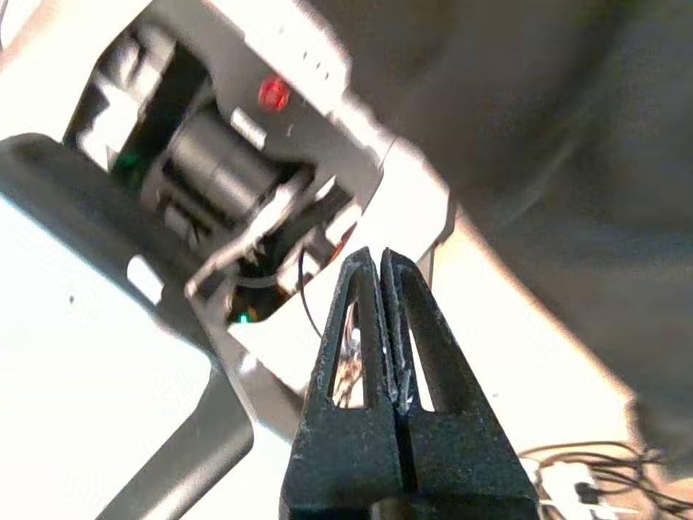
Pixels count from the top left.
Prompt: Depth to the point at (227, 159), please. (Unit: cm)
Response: ~53.7 centimeters

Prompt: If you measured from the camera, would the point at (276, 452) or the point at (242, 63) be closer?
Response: the point at (276, 452)

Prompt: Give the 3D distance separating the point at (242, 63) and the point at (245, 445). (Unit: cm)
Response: ~35.6 centimeters

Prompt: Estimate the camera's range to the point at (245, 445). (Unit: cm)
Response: ~21.3 centimeters

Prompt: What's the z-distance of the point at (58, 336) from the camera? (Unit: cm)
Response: ~20.6 centimeters

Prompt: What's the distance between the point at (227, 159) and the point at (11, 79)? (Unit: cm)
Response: ~24.0 centimeters

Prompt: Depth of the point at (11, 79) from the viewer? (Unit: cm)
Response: ~49.0 centimeters

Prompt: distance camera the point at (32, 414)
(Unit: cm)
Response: ~20.2 centimeters

